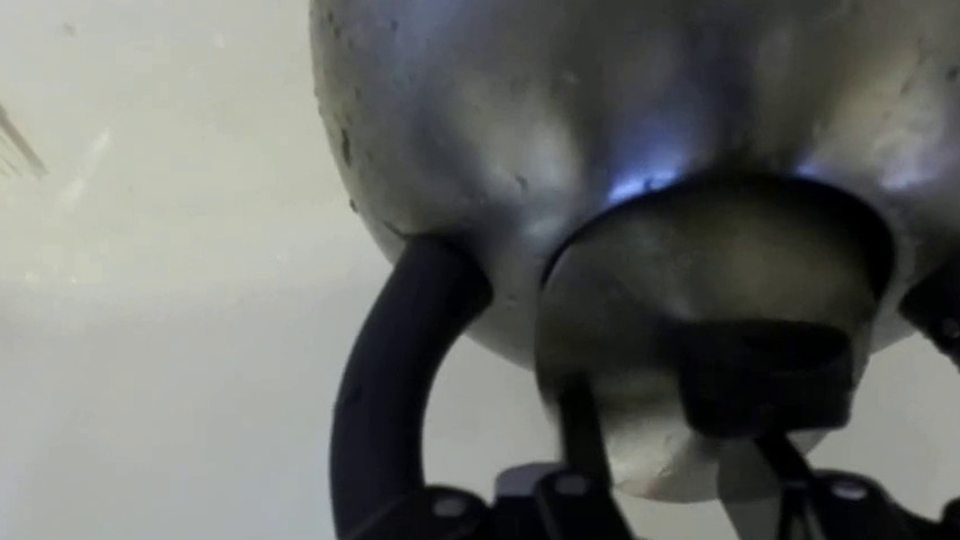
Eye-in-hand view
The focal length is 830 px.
Would the right arm have the shorter reach to the steel kettle, if arms stood at the photo's left and right edges?
Answer:
yes
If the gripper drifted off the black arched handle and ended up over the round lid, which way did it drift, right or left?
Answer:
right
To swap the places of the black knob and the round lid, which way in the image must the round lid move, left or right?
Answer:
right
Putting the black knob and the black arched handle in a lunchbox without changing their sideways order in the image, on which side does the black arched handle end up: right or left?
Answer:
left
After a top-bottom mirror of this image, would the steel kettle sit in the left or right half?
Answer:
right
